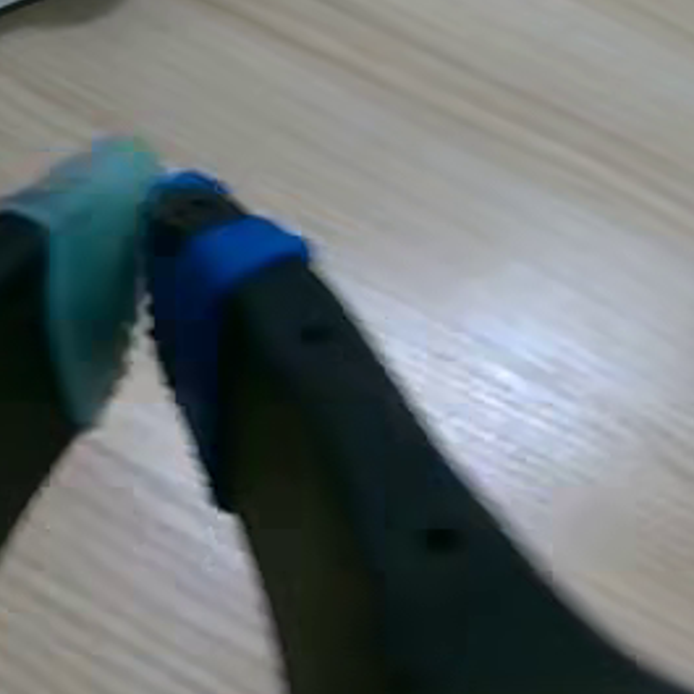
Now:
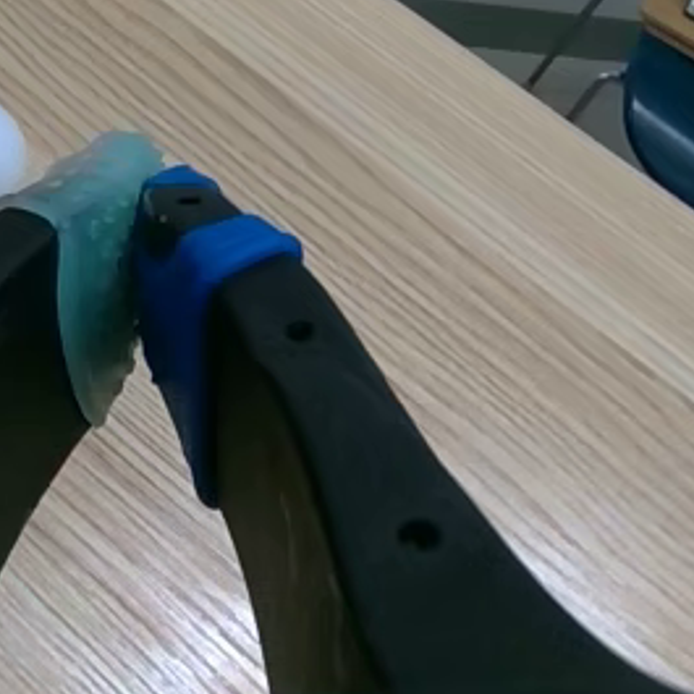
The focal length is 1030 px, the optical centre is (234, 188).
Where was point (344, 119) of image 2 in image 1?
out of view
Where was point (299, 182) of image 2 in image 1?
out of view
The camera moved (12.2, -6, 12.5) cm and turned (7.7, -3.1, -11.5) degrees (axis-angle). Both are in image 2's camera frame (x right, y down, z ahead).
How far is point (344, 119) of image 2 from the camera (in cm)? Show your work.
In image 1: out of view, so can't triangulate
Estimated depth: about 35.3 cm
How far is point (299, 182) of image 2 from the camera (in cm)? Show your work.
In image 1: out of view, so can't triangulate
Estimated depth: about 33.2 cm
